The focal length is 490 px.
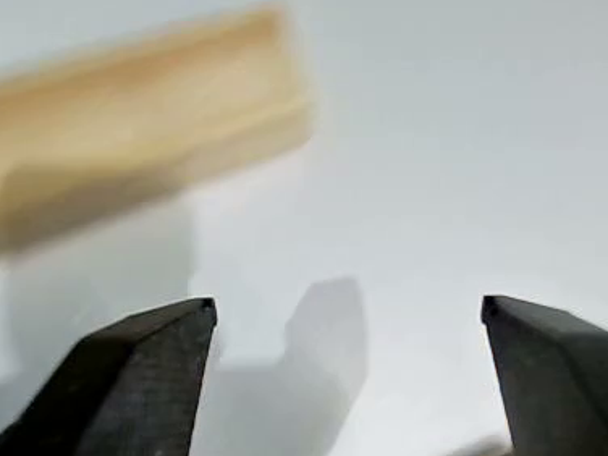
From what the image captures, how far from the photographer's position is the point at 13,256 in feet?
0.47

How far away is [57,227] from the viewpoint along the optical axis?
0.472 feet

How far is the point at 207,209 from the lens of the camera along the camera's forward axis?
0.15 metres

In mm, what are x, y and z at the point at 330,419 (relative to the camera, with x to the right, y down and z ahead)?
(7, 54, 135)

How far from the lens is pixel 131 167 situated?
0.464 feet

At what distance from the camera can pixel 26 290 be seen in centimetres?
13.9

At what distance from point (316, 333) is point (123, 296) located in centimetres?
5.4

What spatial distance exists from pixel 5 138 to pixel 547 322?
0.14m

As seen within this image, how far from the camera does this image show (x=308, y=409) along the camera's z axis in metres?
0.14

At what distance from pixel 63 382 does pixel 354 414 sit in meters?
0.09

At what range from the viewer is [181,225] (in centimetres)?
15.2

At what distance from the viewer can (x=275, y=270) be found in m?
0.15

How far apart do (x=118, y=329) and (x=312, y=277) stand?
0.08 meters

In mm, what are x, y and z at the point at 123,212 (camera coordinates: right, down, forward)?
(-51, -4, 151)

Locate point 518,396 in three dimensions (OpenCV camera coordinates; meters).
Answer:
(0.037, 0.029, 0.078)

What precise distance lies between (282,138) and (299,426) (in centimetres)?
8.7

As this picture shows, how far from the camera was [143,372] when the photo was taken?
0.07 meters
